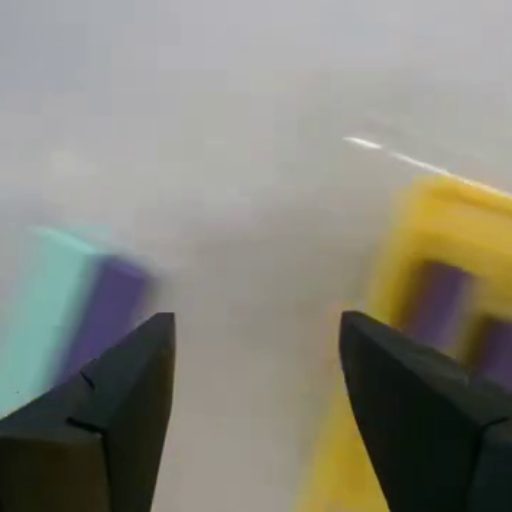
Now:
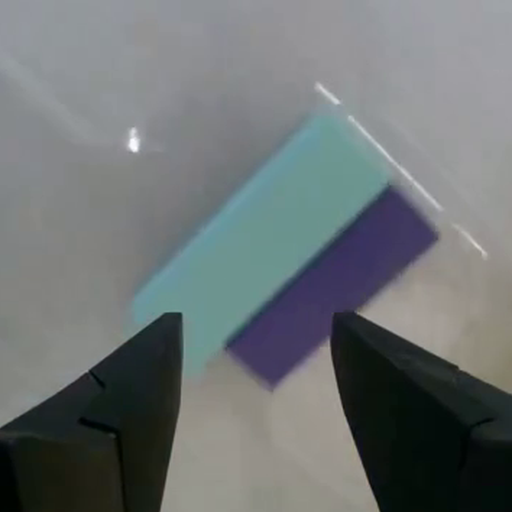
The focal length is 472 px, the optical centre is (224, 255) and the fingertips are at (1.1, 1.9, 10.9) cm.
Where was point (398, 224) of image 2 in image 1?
[120, 283]
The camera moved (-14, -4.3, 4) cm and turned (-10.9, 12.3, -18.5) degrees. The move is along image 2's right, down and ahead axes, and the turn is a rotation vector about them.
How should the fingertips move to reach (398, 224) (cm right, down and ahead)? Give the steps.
Match in image 1: (120, 283)
Lens distortion: small
With the camera's turn undone = (120, 283) rotated by (10.9, -12.3, 18.5) degrees = (17, 138)
Parallax in x = 17 - 398 = -381 px
Pixels from centre = 17 - 224 = -207 px
Depth = (focal length · move right - pixels from centre · move ahead) / parallax = (472 · (-14) - (-207) · 4) / (-381) = (-6608 - (-828)) / (-381) = -5780 / (-381) = 15.2 cm
Right of the camera = (x - centre x) · depth / focal length = (398 - 224) · 15.2 / 472 = 5.6 cm
Down from the camera = (y - centre y) · depth / focal length = (224 - 255) · 15.2 / 472 = -1.0 cm
Offset = (right, down, depth) - fingertips = (5.6, -1.0, 15.2) - (1.1, 1.9, 10.9) = (4.5, -2.9, 4.3) cm
Is that point where the fingertips would close? no
